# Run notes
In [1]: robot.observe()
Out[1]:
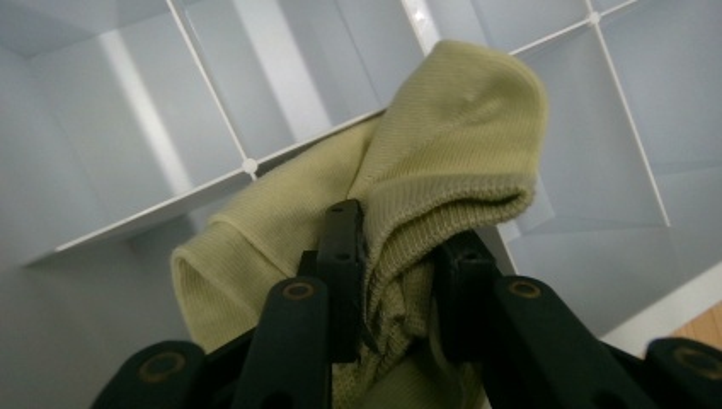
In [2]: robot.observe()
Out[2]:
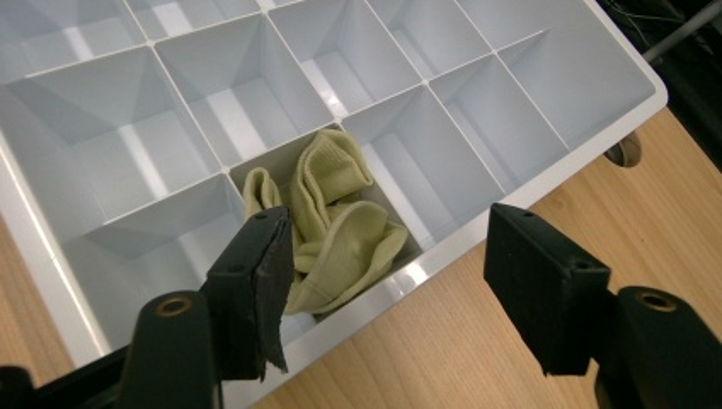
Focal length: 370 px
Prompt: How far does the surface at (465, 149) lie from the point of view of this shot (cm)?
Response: 20.4cm

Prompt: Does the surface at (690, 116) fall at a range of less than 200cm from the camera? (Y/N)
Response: Y

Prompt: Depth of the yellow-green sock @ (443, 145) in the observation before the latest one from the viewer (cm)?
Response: 9.1cm

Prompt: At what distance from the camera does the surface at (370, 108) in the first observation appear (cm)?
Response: 15.6cm

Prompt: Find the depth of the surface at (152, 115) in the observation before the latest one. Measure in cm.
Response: 13.8cm

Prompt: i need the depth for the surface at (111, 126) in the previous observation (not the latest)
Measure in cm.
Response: 13.6cm

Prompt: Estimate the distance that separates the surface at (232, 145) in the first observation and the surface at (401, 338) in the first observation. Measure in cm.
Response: 10.0cm

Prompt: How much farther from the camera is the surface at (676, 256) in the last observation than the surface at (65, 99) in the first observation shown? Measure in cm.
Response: 15.3cm

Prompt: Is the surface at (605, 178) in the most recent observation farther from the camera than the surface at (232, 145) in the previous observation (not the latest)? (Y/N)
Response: Y

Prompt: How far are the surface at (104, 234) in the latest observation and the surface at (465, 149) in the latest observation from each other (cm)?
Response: 17.6cm

